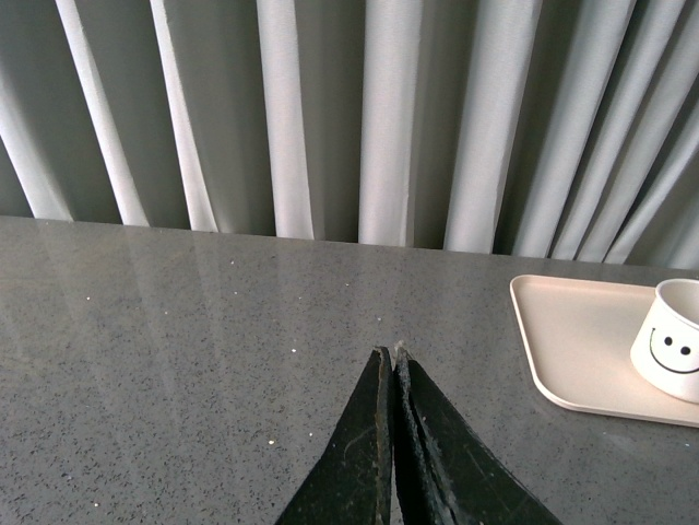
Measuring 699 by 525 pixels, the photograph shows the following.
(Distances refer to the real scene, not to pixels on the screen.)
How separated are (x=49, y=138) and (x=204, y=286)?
35.6cm

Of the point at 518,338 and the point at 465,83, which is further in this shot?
the point at 465,83

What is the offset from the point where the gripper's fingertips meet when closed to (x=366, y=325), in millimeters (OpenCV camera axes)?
(11, 43, 396)

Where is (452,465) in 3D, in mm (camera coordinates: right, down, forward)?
(16, 29, 65)

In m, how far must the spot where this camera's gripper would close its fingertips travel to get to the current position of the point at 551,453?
0.332

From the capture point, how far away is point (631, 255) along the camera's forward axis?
64.3cm

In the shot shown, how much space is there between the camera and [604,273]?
0.611m

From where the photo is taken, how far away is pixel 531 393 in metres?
0.416

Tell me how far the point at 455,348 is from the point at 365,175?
278mm

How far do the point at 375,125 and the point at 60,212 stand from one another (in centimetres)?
53.7

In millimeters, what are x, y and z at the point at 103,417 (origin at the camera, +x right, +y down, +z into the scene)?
(-216, 130, 380)

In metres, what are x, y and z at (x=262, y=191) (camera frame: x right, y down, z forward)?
(-0.137, -0.122, 0.693)

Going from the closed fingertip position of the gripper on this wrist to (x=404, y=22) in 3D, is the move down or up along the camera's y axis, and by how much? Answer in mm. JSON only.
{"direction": "up", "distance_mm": 298}

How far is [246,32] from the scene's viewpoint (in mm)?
551

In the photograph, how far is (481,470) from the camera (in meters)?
0.064

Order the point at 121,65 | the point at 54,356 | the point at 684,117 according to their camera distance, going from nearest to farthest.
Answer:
the point at 54,356 < the point at 684,117 < the point at 121,65

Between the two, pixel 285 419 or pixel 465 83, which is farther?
pixel 465 83

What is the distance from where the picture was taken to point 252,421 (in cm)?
37.9

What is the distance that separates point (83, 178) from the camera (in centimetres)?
70.6

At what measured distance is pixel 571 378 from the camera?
0.433 m

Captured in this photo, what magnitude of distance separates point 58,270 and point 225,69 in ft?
1.155

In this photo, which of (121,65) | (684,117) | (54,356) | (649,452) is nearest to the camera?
(649,452)

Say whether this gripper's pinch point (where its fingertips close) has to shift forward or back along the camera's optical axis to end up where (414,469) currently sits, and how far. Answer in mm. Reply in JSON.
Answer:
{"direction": "back", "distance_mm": 25}

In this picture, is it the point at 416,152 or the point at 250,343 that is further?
the point at 416,152

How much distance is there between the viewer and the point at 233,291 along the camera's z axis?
0.552m

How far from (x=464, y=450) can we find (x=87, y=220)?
82.0 centimetres

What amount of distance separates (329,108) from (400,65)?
11.5cm
